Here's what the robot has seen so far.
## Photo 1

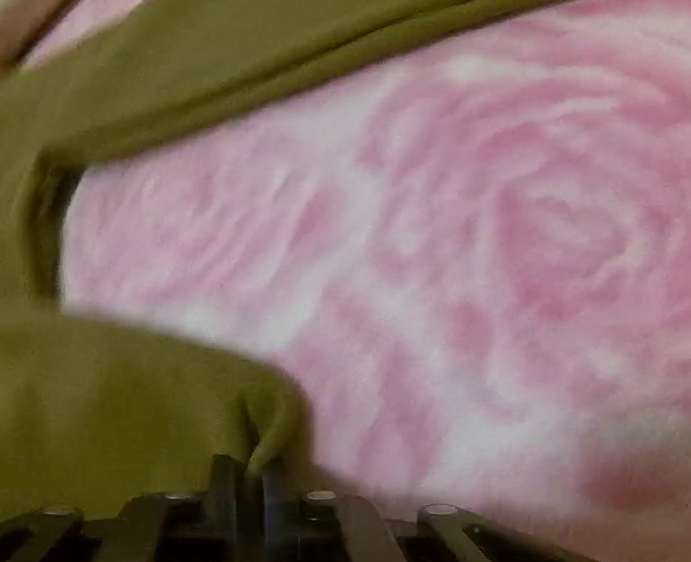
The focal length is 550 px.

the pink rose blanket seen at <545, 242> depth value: 0.161 meters
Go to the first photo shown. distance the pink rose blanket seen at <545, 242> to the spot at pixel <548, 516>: 0.079 meters
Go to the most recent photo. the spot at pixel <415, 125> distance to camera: 0.195 meters
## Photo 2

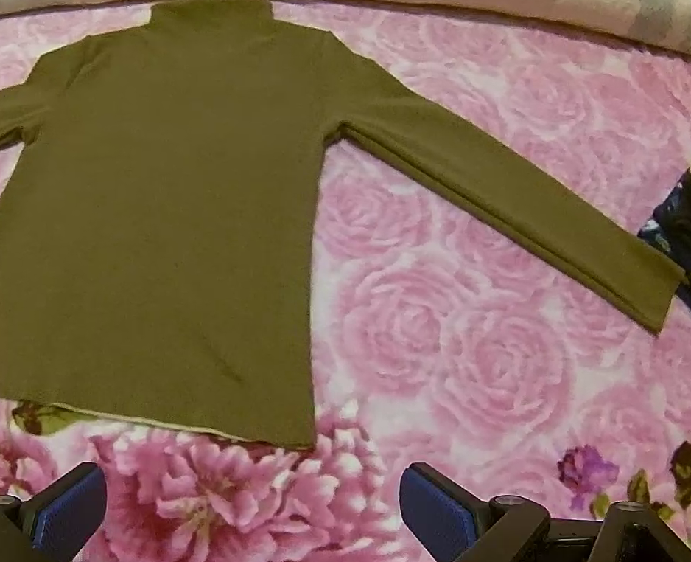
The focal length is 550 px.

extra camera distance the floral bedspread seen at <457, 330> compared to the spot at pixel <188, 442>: 0.066 meters
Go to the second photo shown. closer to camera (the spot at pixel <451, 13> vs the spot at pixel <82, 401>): The spot at pixel <82, 401>
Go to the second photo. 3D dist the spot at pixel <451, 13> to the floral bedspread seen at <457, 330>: 0.515 meters
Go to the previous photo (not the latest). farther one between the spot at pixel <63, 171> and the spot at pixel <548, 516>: The spot at pixel <63, 171>
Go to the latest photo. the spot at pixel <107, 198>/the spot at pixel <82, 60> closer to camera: The spot at pixel <107, 198>
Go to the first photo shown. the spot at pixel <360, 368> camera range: 0.176 meters
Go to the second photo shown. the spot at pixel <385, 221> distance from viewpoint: 0.538 meters
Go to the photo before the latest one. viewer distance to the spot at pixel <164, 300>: 0.225 meters
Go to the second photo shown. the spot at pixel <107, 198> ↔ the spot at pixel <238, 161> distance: 0.142 meters
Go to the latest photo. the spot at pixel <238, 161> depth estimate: 0.558 meters
